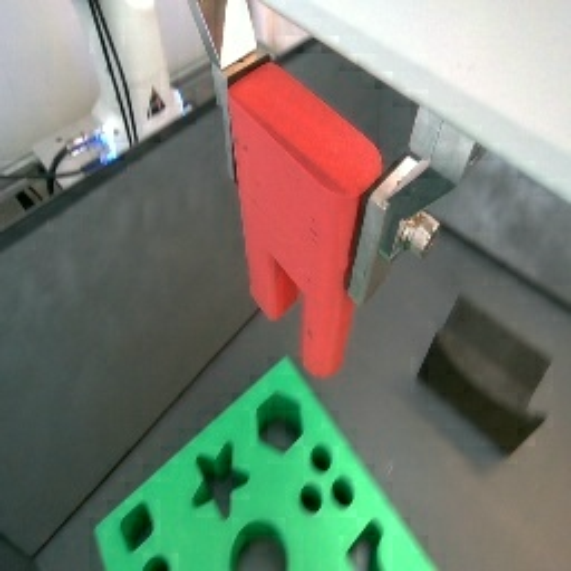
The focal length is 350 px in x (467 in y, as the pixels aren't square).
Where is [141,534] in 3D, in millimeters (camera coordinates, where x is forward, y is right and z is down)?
(354, -140, 189)

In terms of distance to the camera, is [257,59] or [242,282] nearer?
[257,59]

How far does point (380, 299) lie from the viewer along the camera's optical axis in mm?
520

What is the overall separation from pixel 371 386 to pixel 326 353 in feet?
0.976

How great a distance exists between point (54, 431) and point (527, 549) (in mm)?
500

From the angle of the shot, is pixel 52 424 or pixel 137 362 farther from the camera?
pixel 137 362

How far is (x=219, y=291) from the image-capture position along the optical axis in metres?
0.471

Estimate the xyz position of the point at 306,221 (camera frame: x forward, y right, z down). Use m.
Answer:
(0.127, 0.010, -0.018)

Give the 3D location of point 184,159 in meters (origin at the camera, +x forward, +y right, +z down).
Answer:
(0.446, -0.121, -0.123)

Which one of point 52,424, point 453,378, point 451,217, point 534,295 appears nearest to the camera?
point 52,424

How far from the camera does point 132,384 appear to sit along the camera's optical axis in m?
0.407

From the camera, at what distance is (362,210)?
115mm

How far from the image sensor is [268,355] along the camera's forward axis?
473 mm

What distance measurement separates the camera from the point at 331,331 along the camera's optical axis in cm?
16.2

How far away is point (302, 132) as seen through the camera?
0.123 meters

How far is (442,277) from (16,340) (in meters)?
0.556

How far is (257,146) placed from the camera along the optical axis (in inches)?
5.23

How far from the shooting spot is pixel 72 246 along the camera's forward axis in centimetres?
37.5

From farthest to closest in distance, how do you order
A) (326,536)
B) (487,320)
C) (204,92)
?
(204,92), (487,320), (326,536)

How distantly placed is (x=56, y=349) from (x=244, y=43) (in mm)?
337

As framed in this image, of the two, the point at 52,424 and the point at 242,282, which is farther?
the point at 242,282

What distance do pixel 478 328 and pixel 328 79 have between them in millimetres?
372

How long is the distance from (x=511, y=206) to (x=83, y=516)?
0.662m
